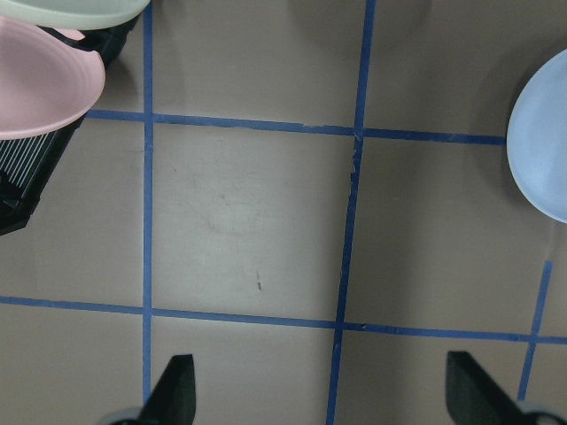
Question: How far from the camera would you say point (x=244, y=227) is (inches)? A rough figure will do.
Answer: ~19 inches

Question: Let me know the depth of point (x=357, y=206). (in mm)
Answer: ~484 millimetres

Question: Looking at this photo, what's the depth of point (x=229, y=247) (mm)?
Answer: ~499 millimetres

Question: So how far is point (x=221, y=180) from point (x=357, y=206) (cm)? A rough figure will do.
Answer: ~16 centimetres

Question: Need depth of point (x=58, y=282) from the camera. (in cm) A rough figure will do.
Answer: ~51 centimetres

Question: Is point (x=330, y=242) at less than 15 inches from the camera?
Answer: nope

